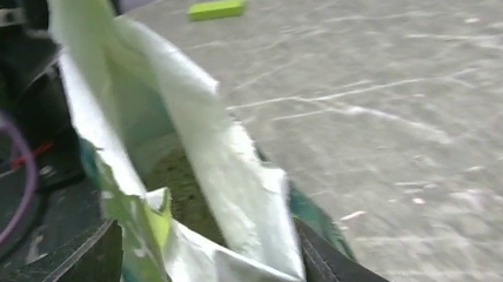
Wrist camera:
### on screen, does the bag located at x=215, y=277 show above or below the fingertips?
Below.

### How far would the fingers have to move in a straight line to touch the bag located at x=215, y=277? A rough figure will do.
4cm.

